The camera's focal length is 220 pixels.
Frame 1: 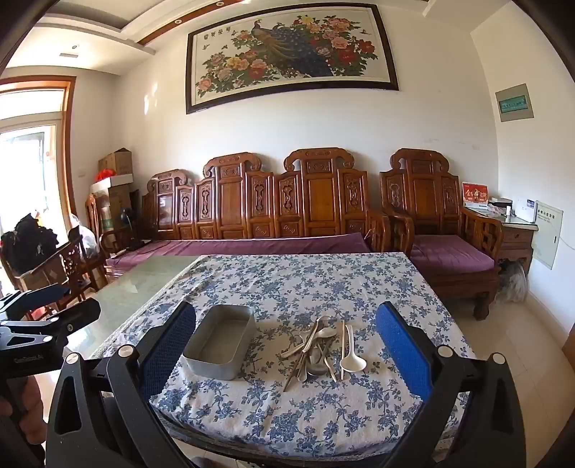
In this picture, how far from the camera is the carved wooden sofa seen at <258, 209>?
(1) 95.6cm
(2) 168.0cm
2

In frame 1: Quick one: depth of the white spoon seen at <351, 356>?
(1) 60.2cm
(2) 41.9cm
2

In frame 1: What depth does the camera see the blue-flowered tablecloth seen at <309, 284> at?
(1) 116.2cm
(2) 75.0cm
2

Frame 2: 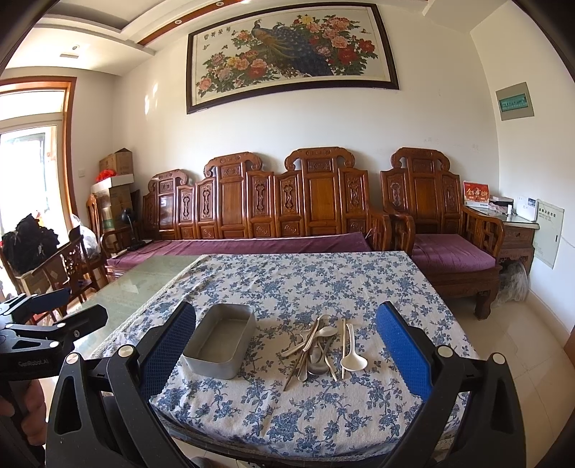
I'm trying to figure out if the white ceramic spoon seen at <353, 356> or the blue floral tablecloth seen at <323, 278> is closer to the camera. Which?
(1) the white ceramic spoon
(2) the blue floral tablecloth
1

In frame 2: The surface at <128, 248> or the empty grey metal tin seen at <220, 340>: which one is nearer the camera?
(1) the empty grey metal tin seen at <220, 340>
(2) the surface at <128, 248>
1

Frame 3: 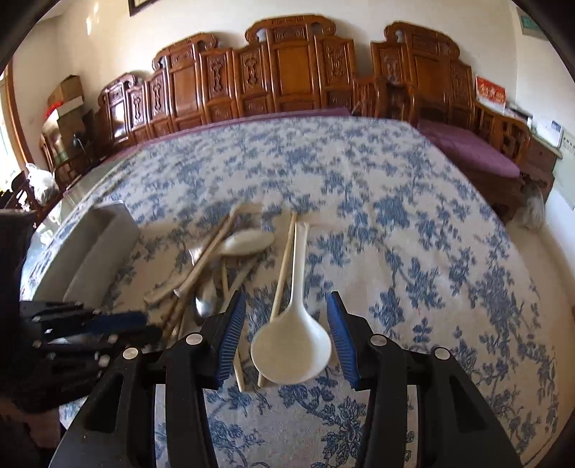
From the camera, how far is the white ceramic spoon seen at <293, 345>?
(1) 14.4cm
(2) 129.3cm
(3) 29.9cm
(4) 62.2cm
1

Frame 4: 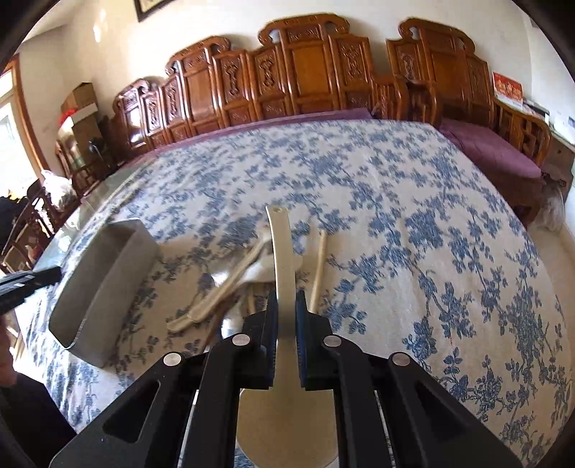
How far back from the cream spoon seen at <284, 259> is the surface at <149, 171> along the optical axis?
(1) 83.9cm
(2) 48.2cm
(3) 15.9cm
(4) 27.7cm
2

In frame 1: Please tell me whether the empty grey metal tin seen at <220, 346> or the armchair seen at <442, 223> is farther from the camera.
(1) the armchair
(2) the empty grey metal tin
1

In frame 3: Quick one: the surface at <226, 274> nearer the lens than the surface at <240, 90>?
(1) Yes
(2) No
1

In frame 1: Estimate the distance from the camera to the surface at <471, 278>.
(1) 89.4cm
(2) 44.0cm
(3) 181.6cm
1

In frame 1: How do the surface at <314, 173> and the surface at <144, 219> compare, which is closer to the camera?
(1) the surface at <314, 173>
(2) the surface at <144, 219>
1

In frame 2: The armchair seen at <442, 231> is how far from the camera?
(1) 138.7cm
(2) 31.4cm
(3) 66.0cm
1

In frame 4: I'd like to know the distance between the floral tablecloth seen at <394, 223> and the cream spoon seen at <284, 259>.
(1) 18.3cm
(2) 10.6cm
1

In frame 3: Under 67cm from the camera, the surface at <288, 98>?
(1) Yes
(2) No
2

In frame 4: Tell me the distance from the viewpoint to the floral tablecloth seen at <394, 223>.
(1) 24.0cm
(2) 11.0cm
1

